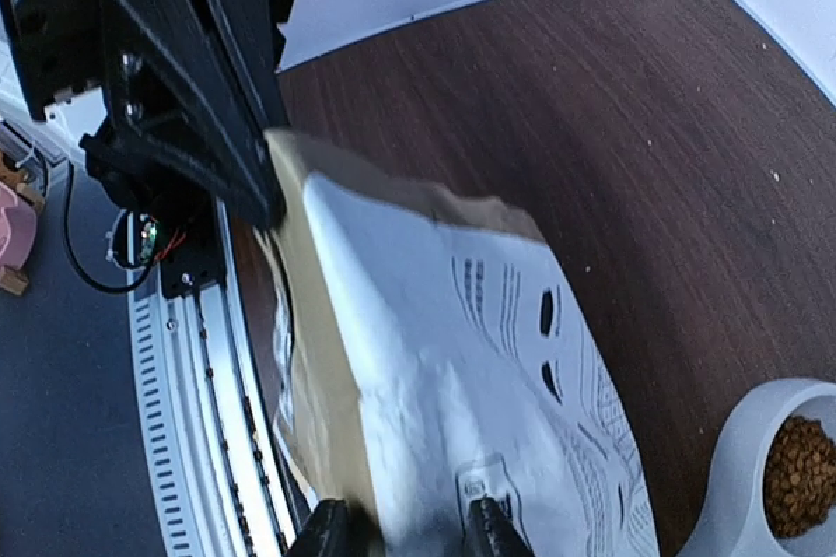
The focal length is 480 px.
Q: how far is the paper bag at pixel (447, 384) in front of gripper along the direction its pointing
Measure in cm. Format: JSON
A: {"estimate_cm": 1.8}
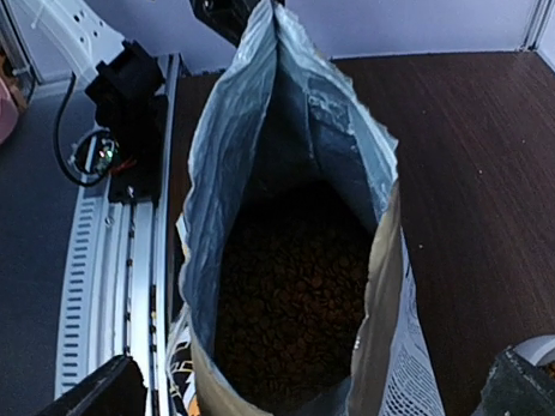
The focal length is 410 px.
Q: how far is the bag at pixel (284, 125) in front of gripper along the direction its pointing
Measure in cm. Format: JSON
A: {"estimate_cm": 14.8}
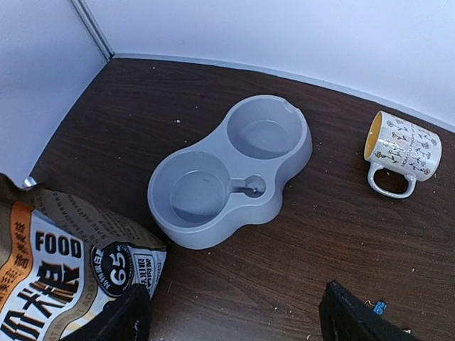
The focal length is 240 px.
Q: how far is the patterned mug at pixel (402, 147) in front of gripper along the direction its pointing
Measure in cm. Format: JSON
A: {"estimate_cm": 22.5}
